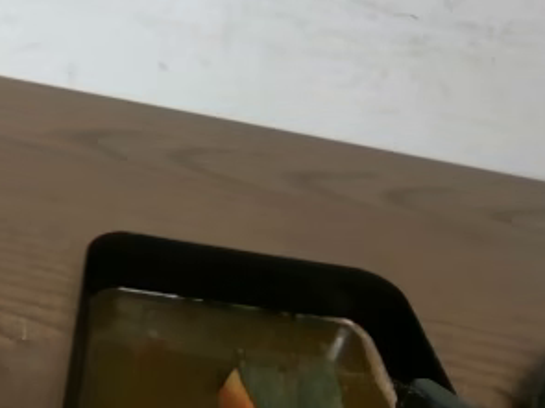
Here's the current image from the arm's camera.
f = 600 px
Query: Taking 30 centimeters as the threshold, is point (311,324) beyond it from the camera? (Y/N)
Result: Y
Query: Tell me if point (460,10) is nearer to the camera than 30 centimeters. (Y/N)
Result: N
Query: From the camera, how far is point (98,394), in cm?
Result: ~27.9 centimeters
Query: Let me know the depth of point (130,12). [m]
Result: ~0.535 meters
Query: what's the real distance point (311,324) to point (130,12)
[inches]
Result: ~13.1 inches
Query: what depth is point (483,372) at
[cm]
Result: ~39.6 centimeters
